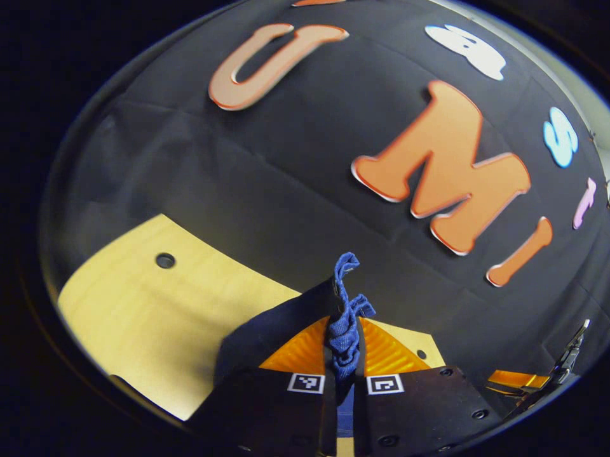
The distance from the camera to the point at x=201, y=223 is 54.6 cm.
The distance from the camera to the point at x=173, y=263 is 45.9 cm.
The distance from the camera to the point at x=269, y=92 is 34.9 cm.
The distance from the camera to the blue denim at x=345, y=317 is 11.7 cm.
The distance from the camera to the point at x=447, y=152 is 31.7 cm.
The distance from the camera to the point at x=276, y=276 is 57.1 cm.
